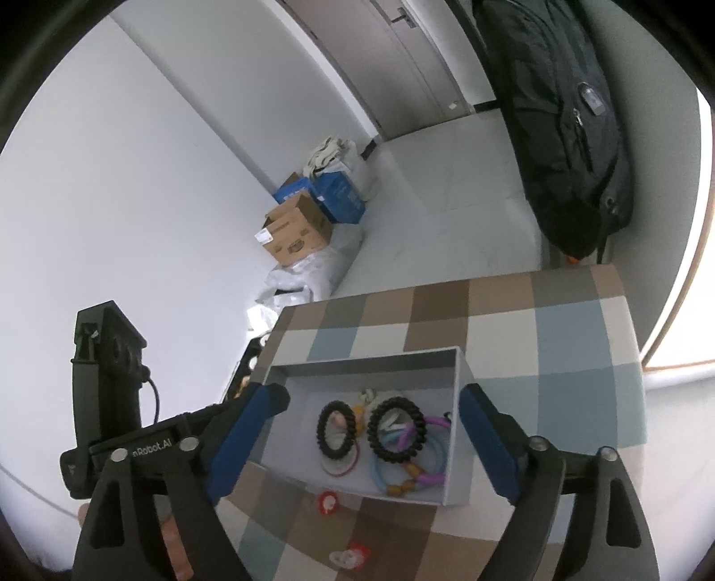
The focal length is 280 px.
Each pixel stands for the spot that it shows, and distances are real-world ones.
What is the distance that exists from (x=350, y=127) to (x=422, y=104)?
64.0 cm

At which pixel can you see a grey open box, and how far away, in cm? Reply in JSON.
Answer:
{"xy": [451, 498], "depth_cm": 11.6}

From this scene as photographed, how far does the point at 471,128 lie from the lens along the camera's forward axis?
5.044ft

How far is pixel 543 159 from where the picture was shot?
0.862 ft

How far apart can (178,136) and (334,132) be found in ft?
4.020

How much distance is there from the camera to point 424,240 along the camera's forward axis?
3.410 ft

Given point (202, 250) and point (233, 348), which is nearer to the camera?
point (202, 250)

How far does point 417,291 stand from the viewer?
0.300m

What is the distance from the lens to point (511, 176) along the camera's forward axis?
100.1cm

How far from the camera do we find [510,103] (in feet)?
0.795

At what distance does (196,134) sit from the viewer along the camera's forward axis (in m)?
0.883

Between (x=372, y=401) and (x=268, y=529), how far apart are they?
0.177 m

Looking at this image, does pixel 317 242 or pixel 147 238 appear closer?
pixel 147 238

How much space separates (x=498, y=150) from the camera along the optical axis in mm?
1187

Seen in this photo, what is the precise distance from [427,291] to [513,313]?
0.099 meters

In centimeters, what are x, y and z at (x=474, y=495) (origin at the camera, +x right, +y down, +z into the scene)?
(7.5, 12.7, 14.8)

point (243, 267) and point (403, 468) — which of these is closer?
point (403, 468)

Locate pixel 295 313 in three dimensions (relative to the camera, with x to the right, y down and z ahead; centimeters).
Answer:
(-10.3, 0.4, 39.9)
